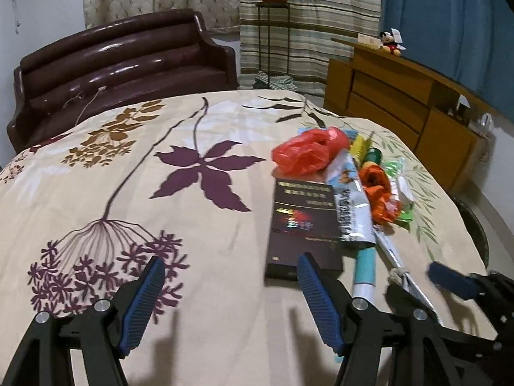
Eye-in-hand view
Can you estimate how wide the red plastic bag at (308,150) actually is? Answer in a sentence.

It measures about 4.5 centimetres.

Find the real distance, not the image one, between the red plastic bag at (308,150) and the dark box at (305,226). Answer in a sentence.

It comes to 9.2 centimetres.

